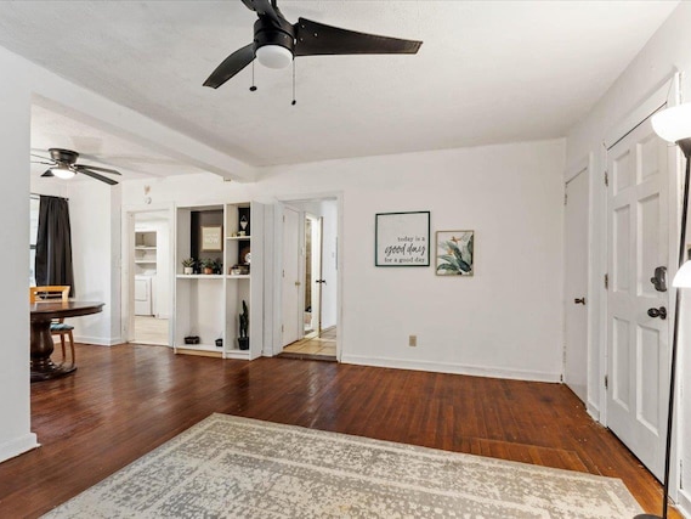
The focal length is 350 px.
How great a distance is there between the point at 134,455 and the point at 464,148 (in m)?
3.95

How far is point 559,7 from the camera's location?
1.74m

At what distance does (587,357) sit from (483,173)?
2.03 meters

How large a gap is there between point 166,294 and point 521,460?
7.57 m

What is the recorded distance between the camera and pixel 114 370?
12.7 feet

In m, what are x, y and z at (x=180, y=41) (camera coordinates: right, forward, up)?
(-0.96, 2.01, 1.26)

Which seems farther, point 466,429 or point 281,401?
point 281,401

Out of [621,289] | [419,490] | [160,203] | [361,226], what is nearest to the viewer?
[419,490]

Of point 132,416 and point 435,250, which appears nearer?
point 132,416

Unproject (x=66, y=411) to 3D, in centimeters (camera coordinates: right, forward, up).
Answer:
(-224, 277, -121)

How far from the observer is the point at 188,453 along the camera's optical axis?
2130 mm

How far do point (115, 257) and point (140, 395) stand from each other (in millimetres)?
2945

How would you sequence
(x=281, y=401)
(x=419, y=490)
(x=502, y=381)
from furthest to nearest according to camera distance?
1. (x=502, y=381)
2. (x=281, y=401)
3. (x=419, y=490)

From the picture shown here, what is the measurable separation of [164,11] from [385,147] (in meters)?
2.49

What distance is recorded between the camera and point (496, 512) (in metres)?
1.64

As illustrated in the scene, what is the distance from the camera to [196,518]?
62.7 inches

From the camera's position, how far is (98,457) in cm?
211

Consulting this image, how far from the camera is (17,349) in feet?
7.03

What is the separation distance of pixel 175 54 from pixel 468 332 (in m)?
3.57

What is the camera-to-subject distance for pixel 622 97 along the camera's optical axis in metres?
2.32

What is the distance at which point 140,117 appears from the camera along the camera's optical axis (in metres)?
3.01

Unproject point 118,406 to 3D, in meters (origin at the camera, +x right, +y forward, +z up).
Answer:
(-1.88, 2.87, -1.22)

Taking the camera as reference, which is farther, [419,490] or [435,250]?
[435,250]
